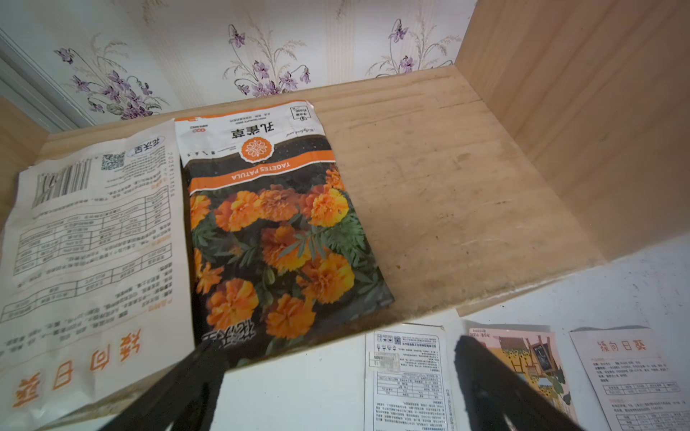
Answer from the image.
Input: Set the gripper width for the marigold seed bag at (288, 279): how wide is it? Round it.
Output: Measured across, the marigold seed bag at (288, 279) comes to 10 centimeters.
